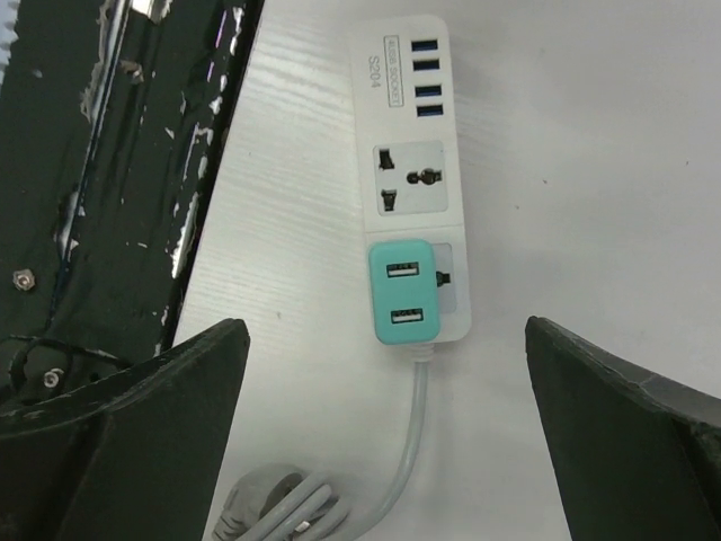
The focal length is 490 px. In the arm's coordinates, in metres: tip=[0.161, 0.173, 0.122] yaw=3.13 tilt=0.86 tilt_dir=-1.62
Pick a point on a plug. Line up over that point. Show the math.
Plug: at (402, 267)
Where the gripper would land: (380, 312)
Gap right in the picture ~ 0.009 m
Gap up in the picture ~ 0.017 m
Picture right, in the arm's axes = (cos(yaw), sin(yaw)) = (cos(3.13), sin(3.13)) = (-1.000, 0.012)
Picture up, in the arm's axes = (-sin(yaw), cos(yaw)) = (-0.012, -1.000)
Move = gap right * picture right + gap up * picture up = 0.009 * (-1.000, 0.012) + 0.017 * (-0.012, -1.000) = (-0.009, -0.017) m
New position = tip + move = (0.161, 0.173) + (-0.009, -0.017) = (0.152, 0.156) m
Length of the move = sqrt((-0.009)**2 + (-0.017)**2) = 0.019 m
Lined up before moving (within 0.02 m)? 0.019 < 0.02, so yes
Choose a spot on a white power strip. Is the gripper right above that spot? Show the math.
White power strip: at (409, 163)
Where the gripper would land: (380, 312)
Gap right in the picture ~ 0.015 m
Gap up in the picture ~ 0.065 m
Picture right, in the arm's axes = (cos(yaw), sin(yaw)) = (cos(3.13), sin(3.13)) = (-1.000, 0.012)
Picture up, in the arm's axes = (-sin(yaw), cos(yaw)) = (-0.012, -1.000)
Move = gap right * picture right + gap up * picture up = 0.015 * (-1.000, 0.012) + 0.065 * (-0.012, -1.000) = (-0.016, -0.065) m
New position = tip + move = (0.161, 0.173) + (-0.016, -0.065) = (0.145, 0.108) m
Length of the move = sqrt((-0.016)**2 + (-0.065)**2) = 0.067 m
Lined up (within 0.02 m)? 0.067 >= 0.02, so no
